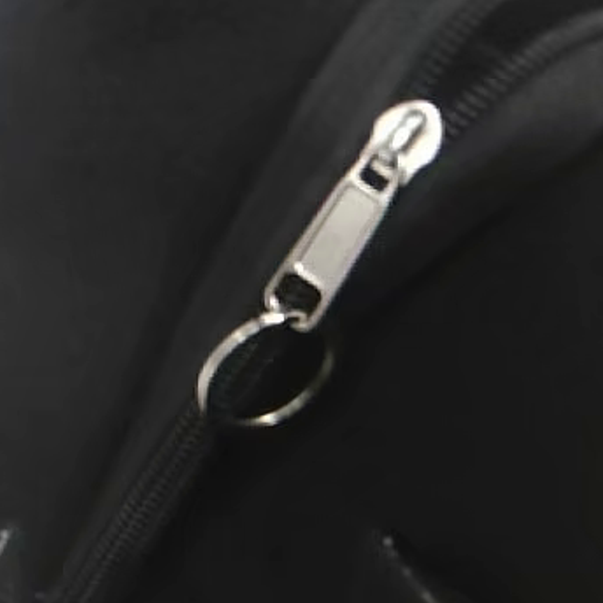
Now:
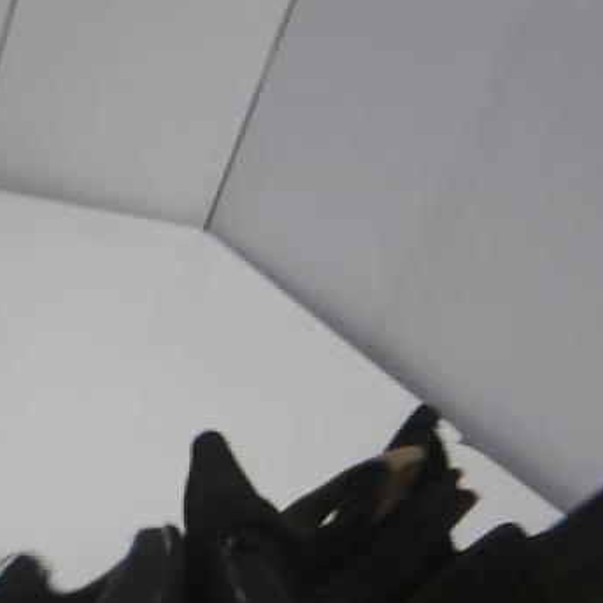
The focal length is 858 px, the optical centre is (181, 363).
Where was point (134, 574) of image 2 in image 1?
on the gripper
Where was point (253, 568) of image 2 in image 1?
on the gripper
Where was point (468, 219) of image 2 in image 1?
out of view
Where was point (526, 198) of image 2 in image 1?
out of view
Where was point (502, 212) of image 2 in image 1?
out of view
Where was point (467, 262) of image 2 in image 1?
out of view
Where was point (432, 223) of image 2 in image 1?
out of view
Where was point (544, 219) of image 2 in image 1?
out of view
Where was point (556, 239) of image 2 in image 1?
out of view
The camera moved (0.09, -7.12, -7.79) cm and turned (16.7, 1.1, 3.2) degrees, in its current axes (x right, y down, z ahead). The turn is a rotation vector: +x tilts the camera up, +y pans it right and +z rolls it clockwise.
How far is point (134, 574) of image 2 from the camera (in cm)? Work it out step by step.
Same point in image 1: it moves with the camera, so can't triangulate
Depth ≈ 10.0 cm
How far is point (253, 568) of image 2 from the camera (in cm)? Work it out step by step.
Same point in image 1: it moves with the camera, so can't triangulate
Depth ≈ 10.2 cm
